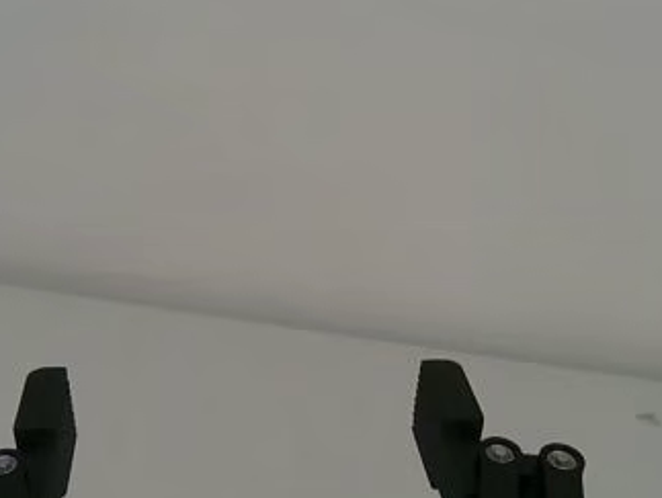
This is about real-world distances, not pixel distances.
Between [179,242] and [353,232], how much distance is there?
96 millimetres

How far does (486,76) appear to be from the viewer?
1.275 feet

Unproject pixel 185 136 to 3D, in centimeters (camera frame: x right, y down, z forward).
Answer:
(-7.5, -5.8, 41.0)

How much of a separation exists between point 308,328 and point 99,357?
12.3 cm

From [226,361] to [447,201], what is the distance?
13.8 cm

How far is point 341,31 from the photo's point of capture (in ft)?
1.25

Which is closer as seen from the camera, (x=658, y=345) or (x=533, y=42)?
(x=533, y=42)

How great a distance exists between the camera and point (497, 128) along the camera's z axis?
40.0 cm

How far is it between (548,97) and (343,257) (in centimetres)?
12.7

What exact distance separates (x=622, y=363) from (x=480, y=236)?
0.11 metres

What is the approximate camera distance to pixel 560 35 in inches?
14.94

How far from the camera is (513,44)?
1.251 ft

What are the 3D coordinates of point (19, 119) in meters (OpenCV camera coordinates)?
(-0.164, -0.069, 0.412)

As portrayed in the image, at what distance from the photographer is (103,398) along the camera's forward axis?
37.2 centimetres

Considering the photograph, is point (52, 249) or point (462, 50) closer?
point (462, 50)

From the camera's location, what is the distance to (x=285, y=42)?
0.39 m

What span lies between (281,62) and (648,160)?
7.05 inches

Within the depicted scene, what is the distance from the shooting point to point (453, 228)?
42.6 cm

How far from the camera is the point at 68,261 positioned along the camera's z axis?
1.488ft

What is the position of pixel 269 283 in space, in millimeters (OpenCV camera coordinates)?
(-35, 20, 449)

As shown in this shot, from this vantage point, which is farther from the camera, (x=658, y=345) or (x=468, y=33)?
(x=658, y=345)
